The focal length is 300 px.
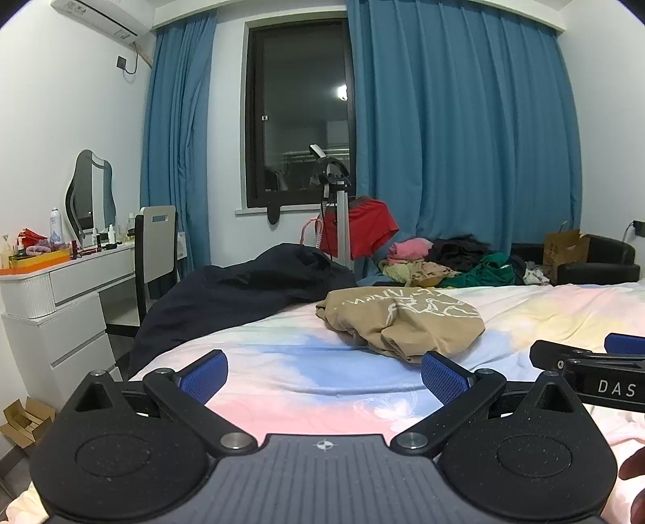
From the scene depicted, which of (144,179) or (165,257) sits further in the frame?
(144,179)

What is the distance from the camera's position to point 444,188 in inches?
63.94

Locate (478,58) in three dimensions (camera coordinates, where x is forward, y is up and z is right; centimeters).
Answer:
(138.6, 139.9, 98.2)

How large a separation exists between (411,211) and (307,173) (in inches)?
28.76

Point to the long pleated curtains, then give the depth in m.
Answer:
(463, 133), 1.533 m

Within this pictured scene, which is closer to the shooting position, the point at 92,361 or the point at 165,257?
the point at 92,361

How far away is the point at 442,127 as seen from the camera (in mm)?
1545

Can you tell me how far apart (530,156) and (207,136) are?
2.138 meters

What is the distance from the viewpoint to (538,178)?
60.84 inches

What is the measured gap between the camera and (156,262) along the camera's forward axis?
4.228 feet

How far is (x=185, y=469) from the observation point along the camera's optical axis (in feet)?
0.151

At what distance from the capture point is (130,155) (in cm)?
164.3

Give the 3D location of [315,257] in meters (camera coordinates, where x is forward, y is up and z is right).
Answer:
(0.715, 0.047, -0.023)

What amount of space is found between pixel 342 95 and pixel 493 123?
1.002 metres

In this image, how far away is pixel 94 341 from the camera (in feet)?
3.300

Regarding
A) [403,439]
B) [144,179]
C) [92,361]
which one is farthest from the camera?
[144,179]

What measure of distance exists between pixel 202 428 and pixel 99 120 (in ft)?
6.666

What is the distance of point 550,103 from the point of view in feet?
4.572
